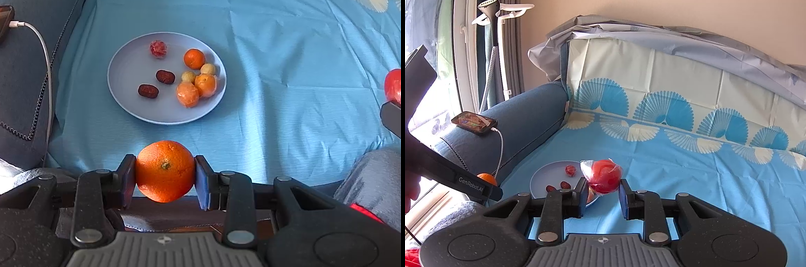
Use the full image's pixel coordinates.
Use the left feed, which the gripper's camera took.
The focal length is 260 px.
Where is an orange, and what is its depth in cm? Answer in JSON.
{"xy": [165, 171], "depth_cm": 13.2}
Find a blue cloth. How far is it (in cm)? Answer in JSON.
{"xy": [295, 61], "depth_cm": 48.3}
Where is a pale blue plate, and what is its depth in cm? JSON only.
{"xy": [132, 103], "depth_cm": 40.9}
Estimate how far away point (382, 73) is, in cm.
47.0
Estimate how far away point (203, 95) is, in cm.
41.1
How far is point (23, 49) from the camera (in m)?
0.33
